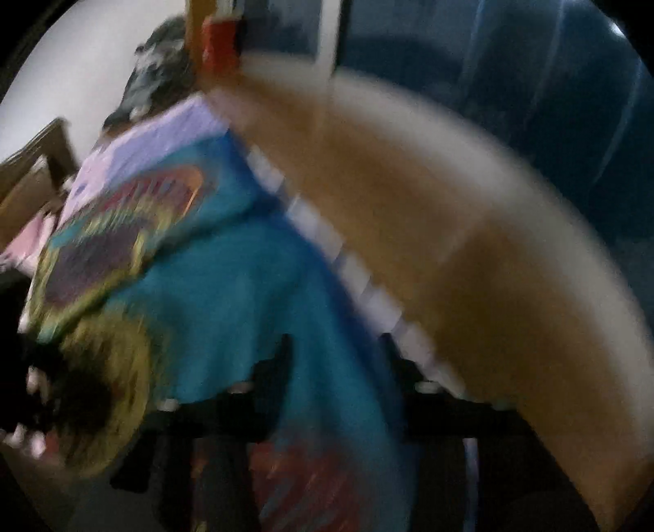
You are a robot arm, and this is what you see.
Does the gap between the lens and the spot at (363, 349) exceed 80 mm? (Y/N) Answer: Y
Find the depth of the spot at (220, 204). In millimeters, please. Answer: About 264 mm
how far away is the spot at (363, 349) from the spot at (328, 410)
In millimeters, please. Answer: About 54 mm
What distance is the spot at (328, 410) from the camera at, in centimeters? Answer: About 15.9 cm
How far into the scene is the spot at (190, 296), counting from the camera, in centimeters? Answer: About 19.8 cm
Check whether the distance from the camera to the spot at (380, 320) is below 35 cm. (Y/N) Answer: Y
